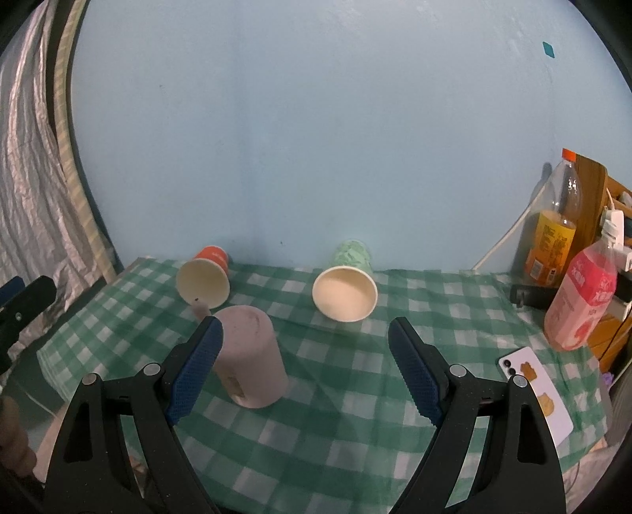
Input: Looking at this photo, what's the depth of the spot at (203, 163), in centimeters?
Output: 39.6 centimeters or so.
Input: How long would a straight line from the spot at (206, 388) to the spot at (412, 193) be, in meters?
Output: It's about 0.403 meters.
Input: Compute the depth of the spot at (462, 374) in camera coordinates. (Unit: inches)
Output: Looks like 2.6 inches.
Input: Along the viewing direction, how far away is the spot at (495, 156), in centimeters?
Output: I'd estimate 28.5 centimeters.
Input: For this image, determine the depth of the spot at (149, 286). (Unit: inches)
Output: Around 16.9 inches.
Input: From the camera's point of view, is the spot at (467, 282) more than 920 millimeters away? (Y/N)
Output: N
